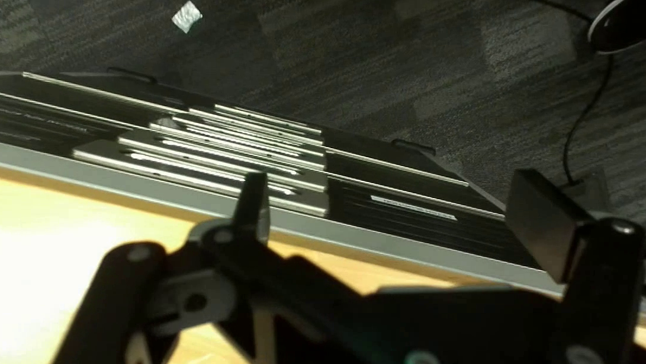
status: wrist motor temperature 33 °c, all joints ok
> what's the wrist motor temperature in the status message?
33 °c
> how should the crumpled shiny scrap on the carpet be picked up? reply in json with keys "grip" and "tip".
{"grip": "light pinch", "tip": "come straight down and close gently, since it looks thin and easy to crush"}
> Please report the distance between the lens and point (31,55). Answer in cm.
105.5
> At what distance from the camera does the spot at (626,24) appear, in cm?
95.2
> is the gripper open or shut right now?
the gripper is open, with a wide gap between its two fingers.
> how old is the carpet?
can't tell from a photo
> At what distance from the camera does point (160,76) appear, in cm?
106.7
